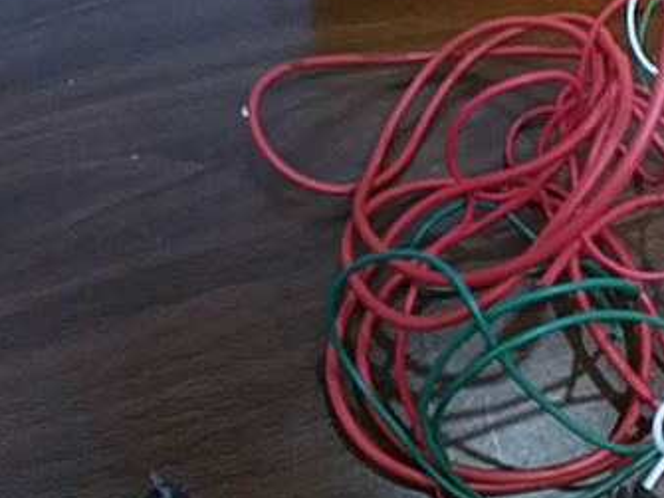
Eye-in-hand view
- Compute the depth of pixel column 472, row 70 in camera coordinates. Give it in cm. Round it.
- I'd estimate 21 centimetres.
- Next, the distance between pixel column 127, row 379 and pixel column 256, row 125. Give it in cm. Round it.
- Roughly 8 centimetres in a straight line.
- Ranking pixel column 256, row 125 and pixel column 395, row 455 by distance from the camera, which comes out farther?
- The farther one is pixel column 256, row 125.
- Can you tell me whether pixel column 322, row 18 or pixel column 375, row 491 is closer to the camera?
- Pixel column 375, row 491, by the look of it.
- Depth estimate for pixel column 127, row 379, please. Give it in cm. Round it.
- The depth is 17 centimetres.
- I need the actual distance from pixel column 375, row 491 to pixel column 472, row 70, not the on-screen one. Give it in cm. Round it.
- Best guess: 14 centimetres.
